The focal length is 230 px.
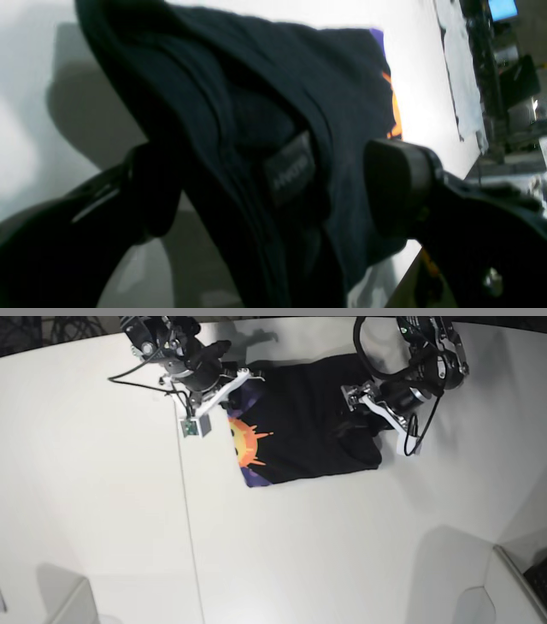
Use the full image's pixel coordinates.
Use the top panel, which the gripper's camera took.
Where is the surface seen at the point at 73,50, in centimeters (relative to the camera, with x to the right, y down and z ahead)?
(-7.7, -4.0, 8.6)

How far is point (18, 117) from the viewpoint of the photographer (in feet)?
0.25

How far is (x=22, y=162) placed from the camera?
7.7cm

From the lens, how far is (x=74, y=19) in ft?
0.29

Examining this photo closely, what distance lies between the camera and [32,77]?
8.0 cm

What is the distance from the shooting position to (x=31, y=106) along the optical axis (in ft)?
0.26

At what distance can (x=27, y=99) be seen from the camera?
0.08 m

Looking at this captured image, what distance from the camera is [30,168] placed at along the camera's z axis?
0.256 feet

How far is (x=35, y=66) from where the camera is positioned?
0.08m

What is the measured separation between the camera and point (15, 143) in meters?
0.08
